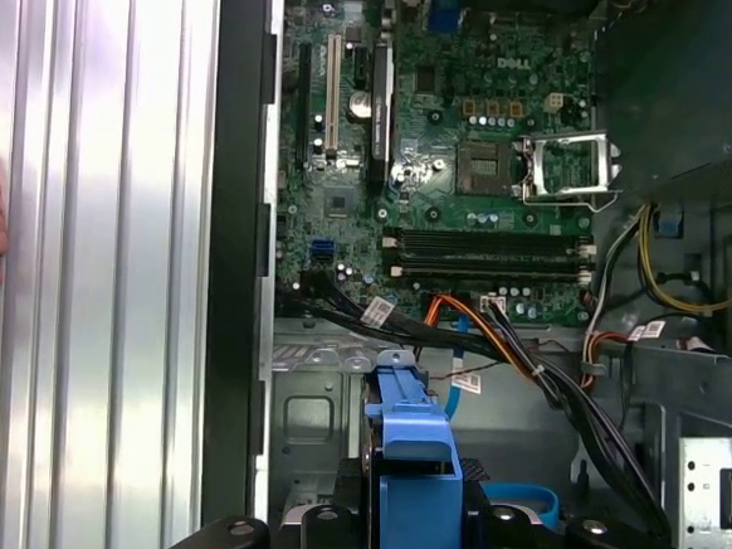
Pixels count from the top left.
The z-distance from the camera to the spot at (312, 288) is 334 millimetres.
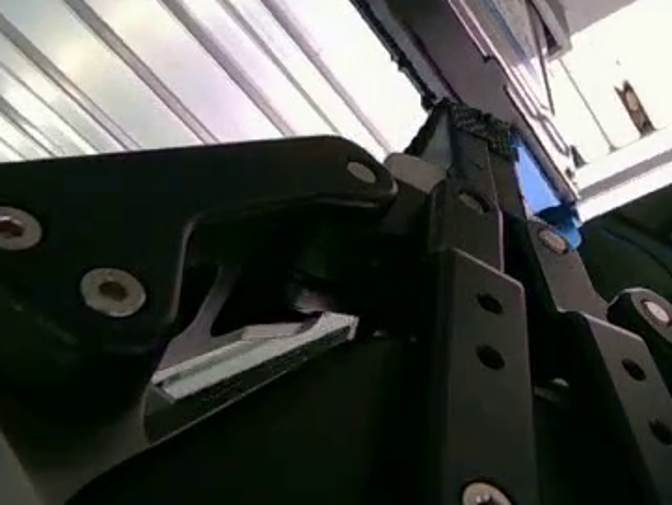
The z-distance from the camera to the spot at (604, 118) is 365 millimetres.
